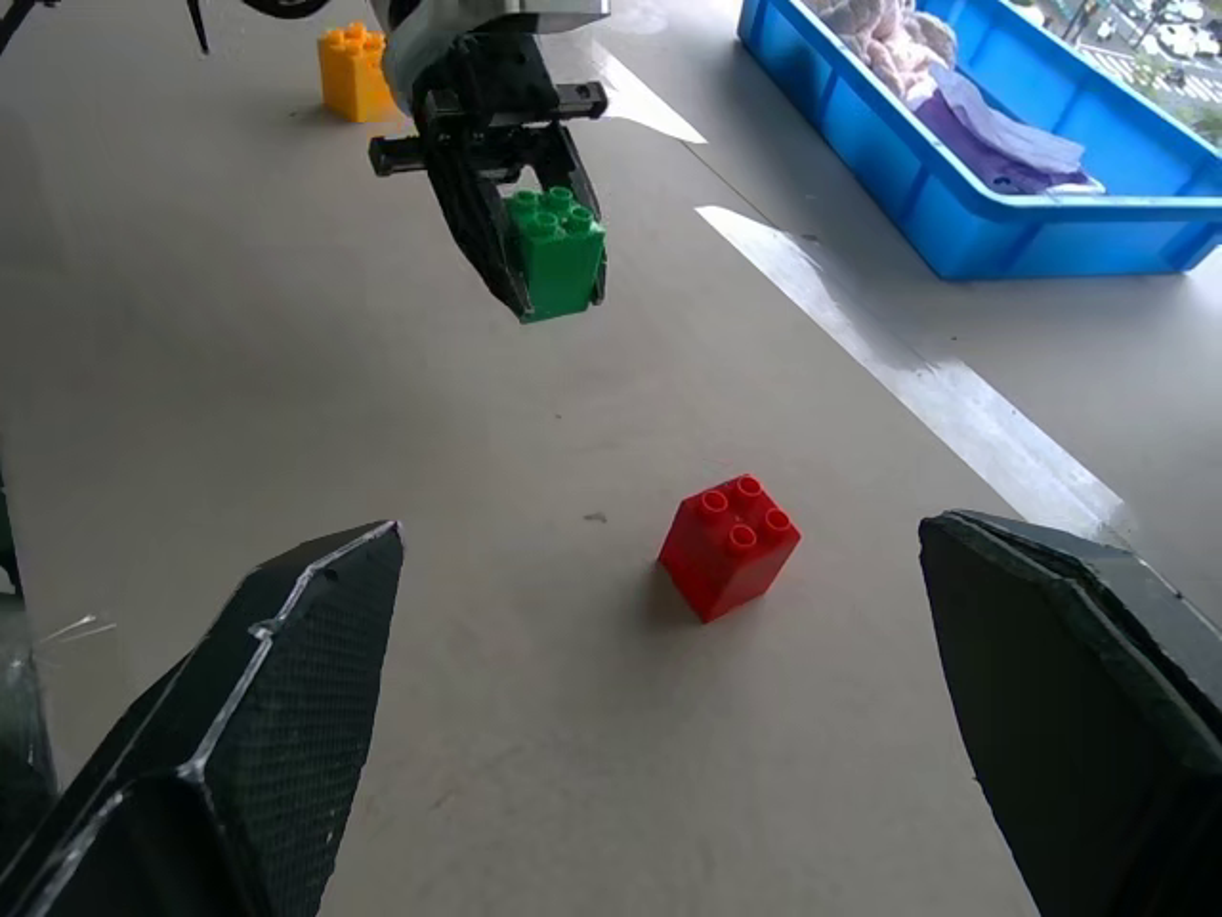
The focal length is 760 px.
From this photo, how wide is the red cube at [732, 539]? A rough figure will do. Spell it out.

four centimetres

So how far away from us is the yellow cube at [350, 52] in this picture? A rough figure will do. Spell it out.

thirty-eight centimetres

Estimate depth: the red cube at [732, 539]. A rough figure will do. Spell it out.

twenty-three centimetres

